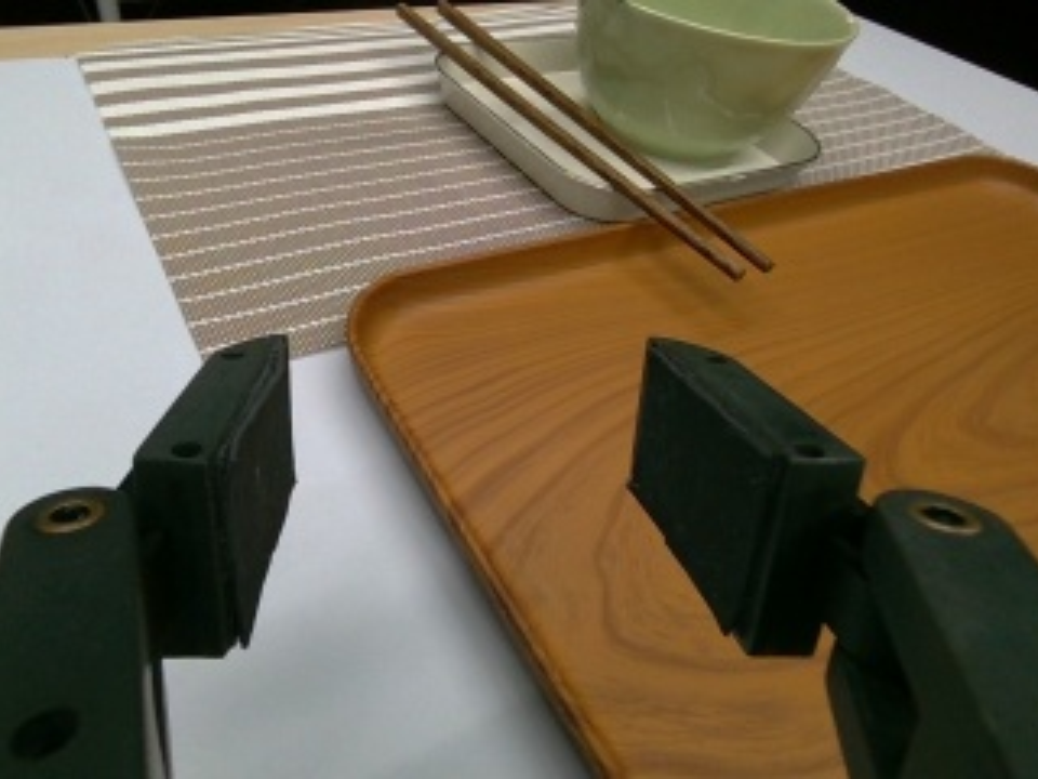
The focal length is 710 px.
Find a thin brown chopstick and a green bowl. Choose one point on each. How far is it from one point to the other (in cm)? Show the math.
Thin brown chopstick: pixel (475, 34), depth ≈ 35.9 cm
Green bowl: pixel (702, 69), depth ≈ 28.2 cm
Offset across the image ≈ 10.1 cm
Depth offset = 35.9 − 28.2 = 7.7 cm
Total distance = √(offset across the image² + depth offset²) = √(10.1² + 7.7²) = 12.7 cm
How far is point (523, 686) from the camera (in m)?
0.15
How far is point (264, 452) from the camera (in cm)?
9.1
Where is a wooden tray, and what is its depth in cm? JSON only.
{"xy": [919, 322], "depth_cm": 26.0}
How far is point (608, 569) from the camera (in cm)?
17.1
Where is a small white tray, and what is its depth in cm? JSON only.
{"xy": [553, 170], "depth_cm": 28.7}
